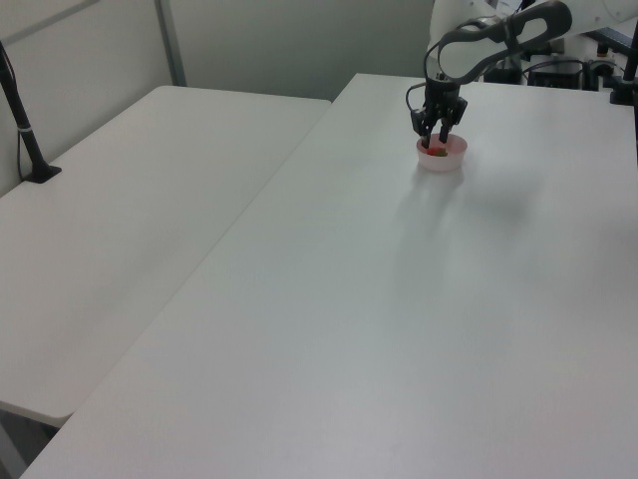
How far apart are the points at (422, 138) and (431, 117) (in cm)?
6.1
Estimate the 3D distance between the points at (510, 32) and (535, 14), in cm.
4.9
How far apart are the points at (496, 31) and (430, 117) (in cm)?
31.8
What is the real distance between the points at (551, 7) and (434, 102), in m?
0.36
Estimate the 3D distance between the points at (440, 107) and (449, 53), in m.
0.23
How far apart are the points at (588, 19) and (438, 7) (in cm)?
30.5
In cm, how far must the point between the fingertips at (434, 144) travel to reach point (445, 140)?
2.7
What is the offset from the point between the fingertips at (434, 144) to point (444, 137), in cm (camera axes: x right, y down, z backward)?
2.2, -1.5, 0.5
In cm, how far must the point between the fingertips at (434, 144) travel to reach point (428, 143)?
3.3
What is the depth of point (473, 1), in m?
1.16
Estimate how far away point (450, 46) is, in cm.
111.5
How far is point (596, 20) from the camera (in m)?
0.98
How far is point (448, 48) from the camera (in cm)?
111.9
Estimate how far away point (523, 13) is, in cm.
102.3
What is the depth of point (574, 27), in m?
1.00
